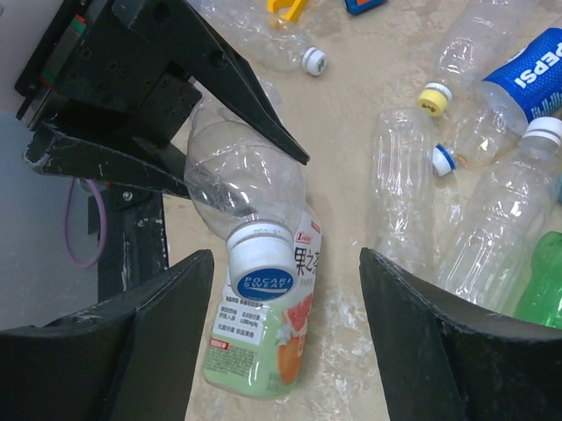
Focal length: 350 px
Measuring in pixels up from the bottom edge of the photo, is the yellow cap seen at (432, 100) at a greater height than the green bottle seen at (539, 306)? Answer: yes
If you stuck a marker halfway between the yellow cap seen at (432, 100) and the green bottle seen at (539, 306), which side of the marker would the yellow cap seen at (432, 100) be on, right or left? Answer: left
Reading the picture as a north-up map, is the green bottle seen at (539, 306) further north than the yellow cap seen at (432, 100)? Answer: no
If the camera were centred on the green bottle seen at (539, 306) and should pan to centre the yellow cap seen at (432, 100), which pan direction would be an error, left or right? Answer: right
